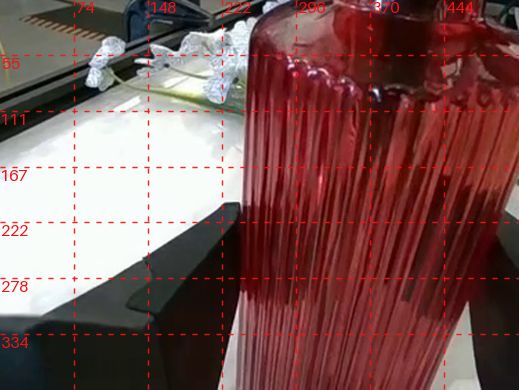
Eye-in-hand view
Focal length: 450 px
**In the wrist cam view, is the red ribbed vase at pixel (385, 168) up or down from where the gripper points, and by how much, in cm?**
up by 2.8

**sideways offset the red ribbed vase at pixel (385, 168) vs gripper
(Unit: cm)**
right by 0.4

